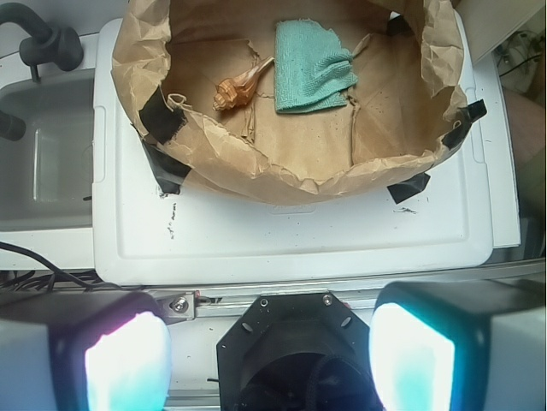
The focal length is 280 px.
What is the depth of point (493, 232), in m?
0.28
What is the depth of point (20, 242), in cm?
30.3
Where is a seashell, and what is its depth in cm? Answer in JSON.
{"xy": [239, 85], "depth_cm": 27.1}
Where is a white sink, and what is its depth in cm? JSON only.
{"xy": [50, 163], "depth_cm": 36.8}
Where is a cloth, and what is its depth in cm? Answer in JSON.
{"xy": [308, 65], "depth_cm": 28.1}
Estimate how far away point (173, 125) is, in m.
0.17
